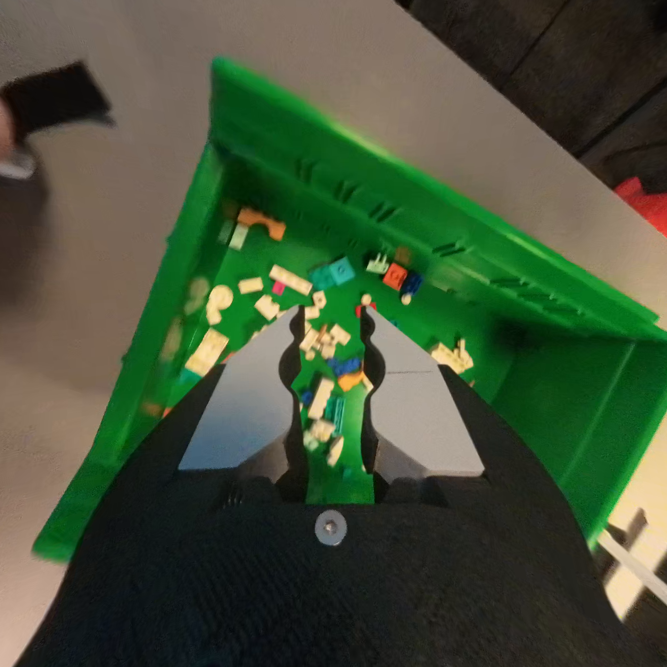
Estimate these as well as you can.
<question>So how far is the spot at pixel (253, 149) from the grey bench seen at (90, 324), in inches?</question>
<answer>6.6 inches</answer>
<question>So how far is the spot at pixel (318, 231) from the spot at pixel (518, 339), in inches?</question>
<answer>7.9 inches</answer>
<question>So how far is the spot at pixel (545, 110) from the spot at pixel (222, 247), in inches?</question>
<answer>51.4 inches</answer>
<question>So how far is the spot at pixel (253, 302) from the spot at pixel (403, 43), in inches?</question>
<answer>8.6 inches</answer>
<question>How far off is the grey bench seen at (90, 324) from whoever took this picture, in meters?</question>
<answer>0.200 meters</answer>
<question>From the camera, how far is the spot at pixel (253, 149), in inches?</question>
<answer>5.7 inches</answer>
